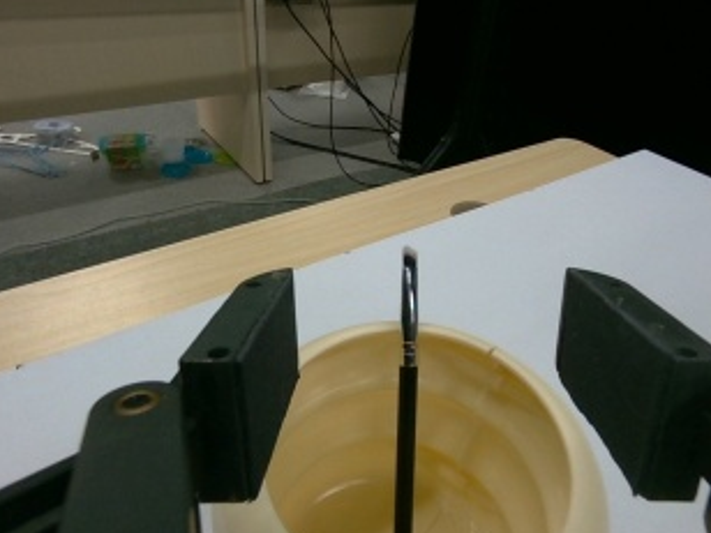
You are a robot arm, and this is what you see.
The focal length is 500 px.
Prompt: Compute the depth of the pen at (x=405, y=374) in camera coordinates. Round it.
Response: 15 cm.

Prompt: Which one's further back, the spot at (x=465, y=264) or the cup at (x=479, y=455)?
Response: The spot at (x=465, y=264).

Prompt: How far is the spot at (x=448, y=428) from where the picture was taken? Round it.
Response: 19 cm.

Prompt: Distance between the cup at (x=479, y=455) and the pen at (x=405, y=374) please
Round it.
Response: 6 cm.

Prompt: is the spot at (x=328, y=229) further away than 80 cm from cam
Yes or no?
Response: No.

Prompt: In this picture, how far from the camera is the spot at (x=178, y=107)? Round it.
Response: 224 cm.

